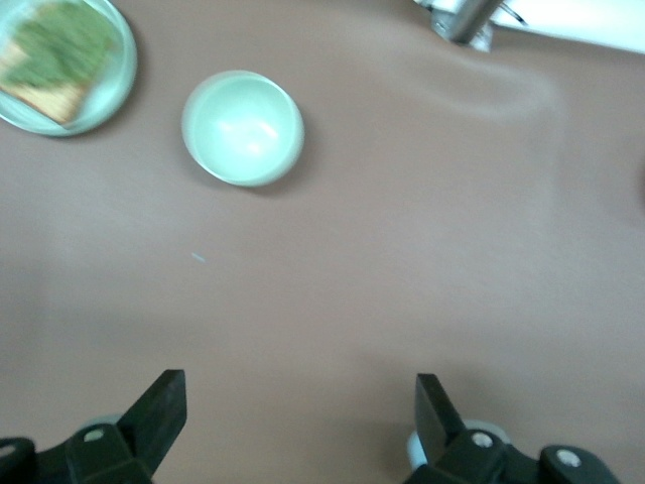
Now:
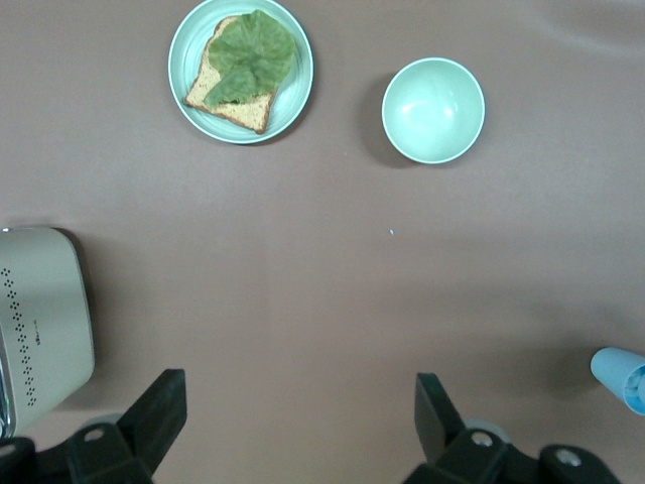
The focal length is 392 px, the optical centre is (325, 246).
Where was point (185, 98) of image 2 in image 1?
out of view
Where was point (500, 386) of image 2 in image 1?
[306, 461]
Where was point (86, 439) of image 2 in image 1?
on the gripper
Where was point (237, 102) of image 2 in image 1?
[37, 86]
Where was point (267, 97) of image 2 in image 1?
[74, 87]
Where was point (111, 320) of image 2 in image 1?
out of view
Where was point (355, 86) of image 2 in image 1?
[182, 96]
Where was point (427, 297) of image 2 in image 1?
[231, 340]
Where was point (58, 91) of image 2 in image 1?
out of view
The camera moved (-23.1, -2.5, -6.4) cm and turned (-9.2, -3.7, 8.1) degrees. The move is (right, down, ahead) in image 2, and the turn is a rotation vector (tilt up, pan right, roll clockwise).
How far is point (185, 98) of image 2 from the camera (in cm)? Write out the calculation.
Same point in image 1: out of view, so can't triangulate
Depth by eye ≈ 53.4 cm
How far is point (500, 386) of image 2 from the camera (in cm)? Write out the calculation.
Same point in image 1: (306, 461)
Lens distortion: small
Corrected for the turn = (306, 461) rotated by (9.2, 3.7, -8.1) degrees = (356, 384)
Parallax in x = 356 - 500 = -144 px
Pixels from centre = 356 - 325 = 31 px
Depth = (focal length × move right - pixels from centre × move ahead) / parallax = (392 × (-23.1) - 31 × (-6.4)) / (-144) = (-9055.2 - (-198.4)) / (-144) = -8856.8 / (-144) = 61.5 cm
